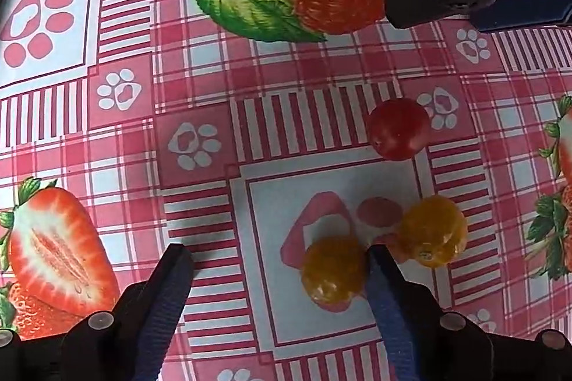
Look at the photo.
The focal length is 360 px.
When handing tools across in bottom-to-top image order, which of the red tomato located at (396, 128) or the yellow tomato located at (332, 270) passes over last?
the red tomato
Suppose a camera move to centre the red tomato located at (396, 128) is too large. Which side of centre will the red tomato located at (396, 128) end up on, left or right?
left
